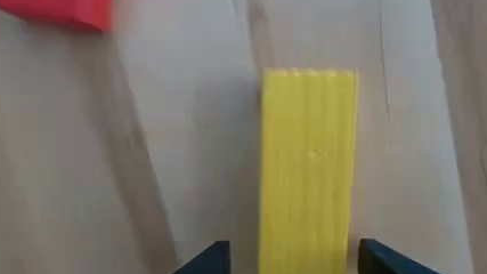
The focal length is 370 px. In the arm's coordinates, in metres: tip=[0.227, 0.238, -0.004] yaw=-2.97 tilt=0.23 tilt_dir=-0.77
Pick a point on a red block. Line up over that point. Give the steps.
Red block: pixel (47, 7)
Spot straight below the gripper: (299, 255)
Offset right in the picture ≈ -0.065 m
Offset up in the picture ≈ 0.067 m
Picture right, in the arm's axes = (cos(yaw), sin(yaw)) = (cos(-2.97), sin(-2.97)) = (-0.985, -0.171)
Picture up, in the arm's axes = (-sin(yaw), cos(yaw)) = (0.171, -0.985)
Move = offset right * picture right + offset up * picture up = -0.065 * (-0.985, -0.171) + 0.067 * (0.171, -0.985) = (0.075, -0.055) m
Goal = tip + move = (0.227, 0.238) + (0.075, -0.055) = (0.302, 0.183) m
Distance to move = sqrt(0.075^2 + (-0.055)^2) = 0.093 m
Lined up already (within 0.02 m)? 0.093 >= 0.02, so no
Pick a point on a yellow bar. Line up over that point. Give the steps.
Yellow bar: pixel (308, 191)
Spot straight below the gripper: (299, 255)
Offset right in the picture ≈ 0.003 m
Offset up in the picture ≈ 0.021 m
Picture right, in the arm's axes = (cos(yaw), sin(yaw)) = (cos(-2.97), sin(-2.97)) = (-0.985, -0.171)
Picture up, in the arm's axes = (-sin(yaw), cos(yaw)) = (0.171, -0.985)
Move = offset right * picture right + offset up * picture up = 0.003 * (-0.985, -0.171) + 0.021 * (0.171, -0.985) = (0.001, -0.021) m
Goal = tip + move = (0.227, 0.238) + (0.001, -0.021) = (0.228, 0.217) m
Distance to move = sqrt(0.001^2 + (-0.021)^2) = 0.021 m
Lined up already (within 0.02 m)? 0.021 >= 0.02, so no
